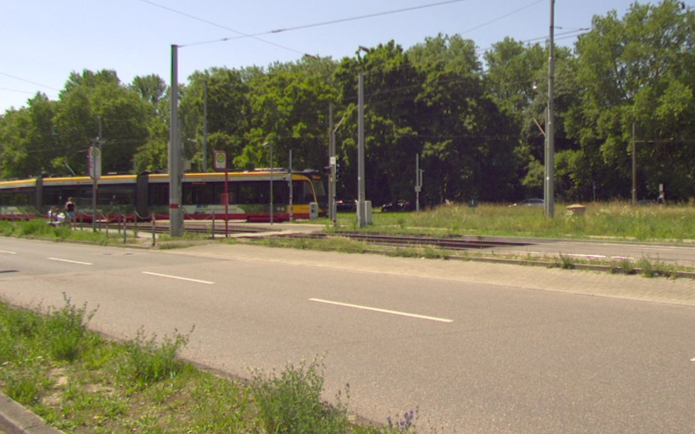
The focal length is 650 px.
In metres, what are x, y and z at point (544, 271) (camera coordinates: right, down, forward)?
(4.20, 1.12, 13.50)

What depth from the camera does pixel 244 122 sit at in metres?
72.9

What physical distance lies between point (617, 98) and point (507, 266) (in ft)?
208

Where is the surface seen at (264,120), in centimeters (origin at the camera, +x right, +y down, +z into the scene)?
(-795, -927, 6445)

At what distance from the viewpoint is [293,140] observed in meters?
70.6

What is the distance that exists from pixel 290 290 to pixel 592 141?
6716 cm

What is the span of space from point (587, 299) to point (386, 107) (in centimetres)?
5108

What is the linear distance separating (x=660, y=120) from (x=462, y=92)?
21.3 meters

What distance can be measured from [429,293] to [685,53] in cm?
7357

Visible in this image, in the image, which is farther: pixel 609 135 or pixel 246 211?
pixel 609 135

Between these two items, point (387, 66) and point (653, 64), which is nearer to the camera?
point (387, 66)

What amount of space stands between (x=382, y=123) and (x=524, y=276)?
154 ft

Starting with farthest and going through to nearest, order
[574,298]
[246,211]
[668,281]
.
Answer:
[246,211] > [668,281] > [574,298]

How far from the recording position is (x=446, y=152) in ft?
185

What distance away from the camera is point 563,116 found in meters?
73.7

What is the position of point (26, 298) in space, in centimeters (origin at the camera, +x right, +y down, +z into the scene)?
(-508, 125, 1110)

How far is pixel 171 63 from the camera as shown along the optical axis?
2536 centimetres

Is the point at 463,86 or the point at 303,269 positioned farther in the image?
the point at 463,86

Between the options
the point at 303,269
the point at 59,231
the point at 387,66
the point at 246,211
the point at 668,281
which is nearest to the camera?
the point at 668,281

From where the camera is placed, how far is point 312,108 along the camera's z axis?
213ft

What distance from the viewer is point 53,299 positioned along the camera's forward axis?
36.3 ft

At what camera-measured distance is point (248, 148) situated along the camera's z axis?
7044 cm

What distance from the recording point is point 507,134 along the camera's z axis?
2451 inches
